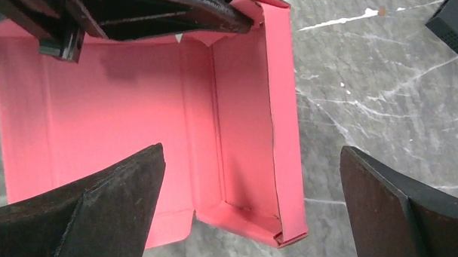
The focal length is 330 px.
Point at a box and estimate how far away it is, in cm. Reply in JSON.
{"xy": [191, 91], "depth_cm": 22.4}
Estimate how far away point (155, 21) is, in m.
0.180
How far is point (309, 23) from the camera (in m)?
0.359
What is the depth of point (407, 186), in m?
0.093
